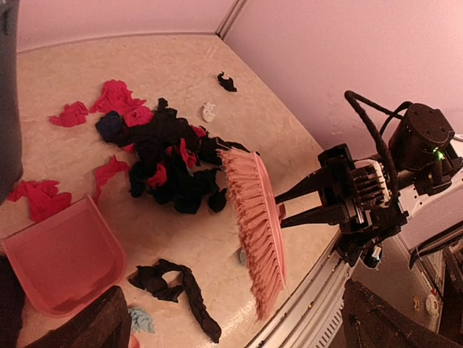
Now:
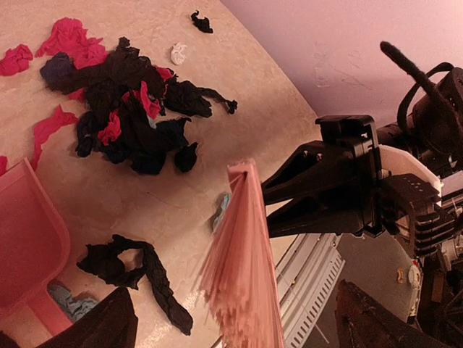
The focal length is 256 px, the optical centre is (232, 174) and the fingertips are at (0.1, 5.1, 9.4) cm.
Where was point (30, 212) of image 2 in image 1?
[92, 237]
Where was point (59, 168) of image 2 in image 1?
[116, 205]
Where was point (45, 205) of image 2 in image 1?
[104, 233]
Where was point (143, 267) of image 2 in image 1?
[182, 284]
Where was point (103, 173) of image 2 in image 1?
[151, 211]
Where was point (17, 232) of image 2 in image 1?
[80, 252]
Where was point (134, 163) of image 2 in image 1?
[176, 204]
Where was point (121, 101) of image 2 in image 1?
[166, 154]
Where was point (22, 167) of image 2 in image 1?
[86, 201]
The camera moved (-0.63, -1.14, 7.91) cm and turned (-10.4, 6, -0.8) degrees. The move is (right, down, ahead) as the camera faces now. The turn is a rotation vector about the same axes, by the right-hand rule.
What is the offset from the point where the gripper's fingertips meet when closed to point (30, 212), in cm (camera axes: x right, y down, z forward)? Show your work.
Same point in image 1: (92, 237)
Lens distortion: too large to triangulate
Estimated depth ≈ 21.3 cm
Right of the camera ≈ -21.7 cm
Down from the camera ≈ 4.1 cm
From the fingertips = (right, down, depth) - fingertips = (-21.7, 4.1, 21.3) - (0.1, 5.1, 9.4) = (-21.8, -1.0, 11.9) cm
If I closed now, would that point be between the fingertips? no
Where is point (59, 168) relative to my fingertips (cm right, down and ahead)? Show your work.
Same point in image 1: (116, 205)
Lens distortion: too large to triangulate
Estimated depth ≈ 25.1 cm
Right of the camera ≈ -20.1 cm
Down from the camera ≈ -0.6 cm
From the fingertips = (right, down, depth) - fingertips = (-20.1, -0.6, 25.1) - (0.1, 5.1, 9.4) = (-20.2, -5.7, 15.7) cm
If I closed now, would that point be between the fingertips? no
